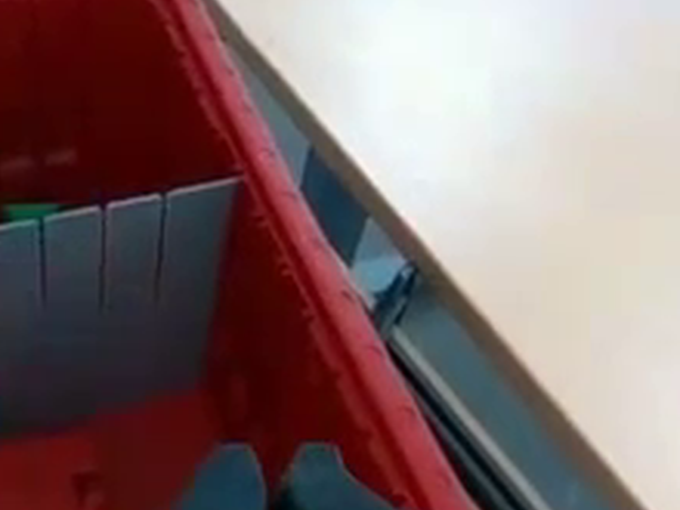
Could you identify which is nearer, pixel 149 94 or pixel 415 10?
pixel 149 94

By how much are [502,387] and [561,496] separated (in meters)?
0.084

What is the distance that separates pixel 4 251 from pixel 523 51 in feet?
1.807

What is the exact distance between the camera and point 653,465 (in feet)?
2.097

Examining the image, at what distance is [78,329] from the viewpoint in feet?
1.768

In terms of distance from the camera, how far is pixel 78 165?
0.637 meters

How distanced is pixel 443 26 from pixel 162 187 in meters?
0.383

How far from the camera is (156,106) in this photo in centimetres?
59.2

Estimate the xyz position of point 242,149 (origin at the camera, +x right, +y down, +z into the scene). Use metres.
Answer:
(-0.051, -0.053, 0.516)

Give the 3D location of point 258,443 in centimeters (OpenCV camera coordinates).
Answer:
(-4.6, 10.4, 55.3)

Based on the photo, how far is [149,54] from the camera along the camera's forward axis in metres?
0.585

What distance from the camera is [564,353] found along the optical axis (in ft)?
2.241

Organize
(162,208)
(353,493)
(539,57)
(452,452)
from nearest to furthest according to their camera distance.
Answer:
(353,493) → (162,208) → (452,452) → (539,57)

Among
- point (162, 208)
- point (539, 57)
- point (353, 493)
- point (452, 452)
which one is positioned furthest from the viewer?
point (539, 57)

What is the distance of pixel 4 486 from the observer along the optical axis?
55.6 centimetres

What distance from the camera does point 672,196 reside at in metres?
0.809

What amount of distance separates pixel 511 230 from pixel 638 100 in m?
0.211

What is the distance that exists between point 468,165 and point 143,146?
27.3cm

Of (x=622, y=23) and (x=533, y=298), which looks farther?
(x=622, y=23)

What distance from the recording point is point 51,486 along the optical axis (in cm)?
56.2

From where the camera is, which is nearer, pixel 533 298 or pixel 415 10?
pixel 533 298

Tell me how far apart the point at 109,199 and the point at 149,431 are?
0.155 m

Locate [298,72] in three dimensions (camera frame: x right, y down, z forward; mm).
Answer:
(-37, -145, 822)
